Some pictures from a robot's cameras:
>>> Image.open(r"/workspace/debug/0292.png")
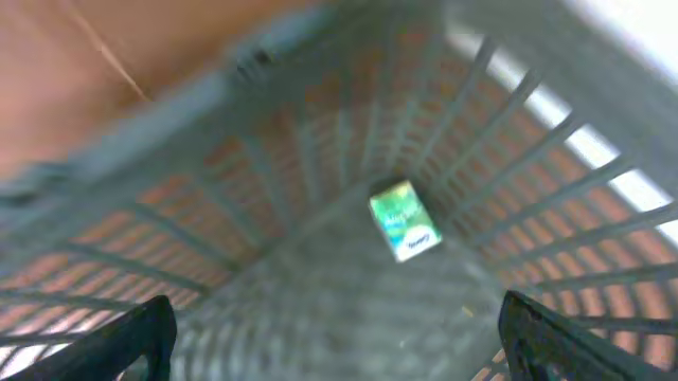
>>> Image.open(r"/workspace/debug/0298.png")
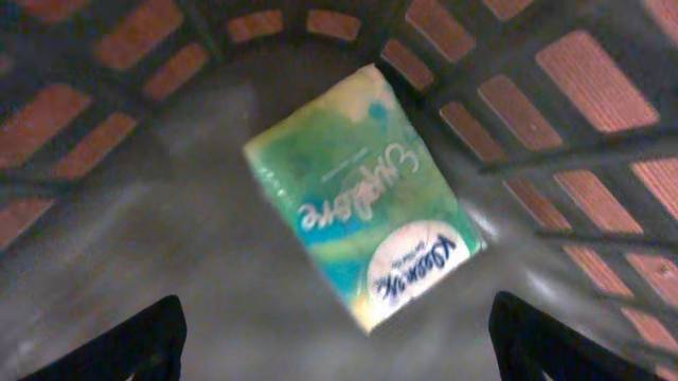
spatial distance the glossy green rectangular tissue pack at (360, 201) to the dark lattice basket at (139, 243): 8.4 cm
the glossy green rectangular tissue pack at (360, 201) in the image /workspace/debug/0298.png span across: 5.0 cm
